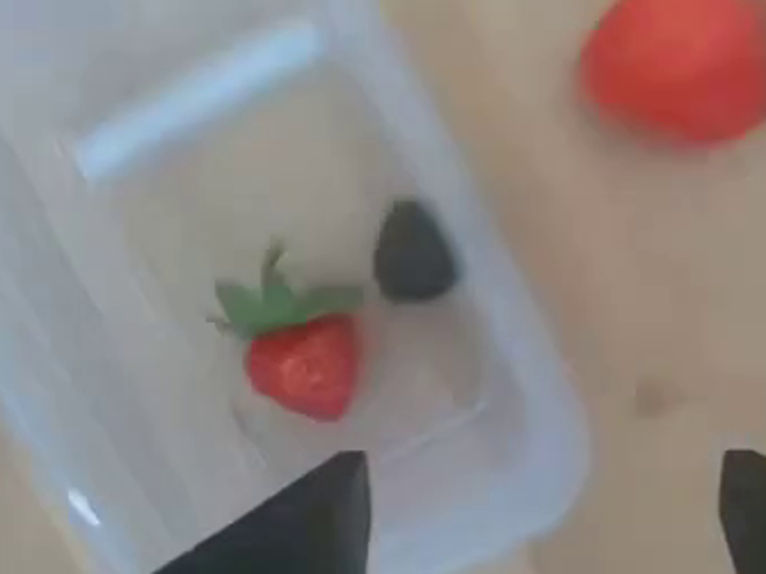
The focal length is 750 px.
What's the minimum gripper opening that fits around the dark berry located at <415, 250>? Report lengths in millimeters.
21 mm wide.
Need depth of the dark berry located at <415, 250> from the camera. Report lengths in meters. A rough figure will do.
Maybe 0.20 m.
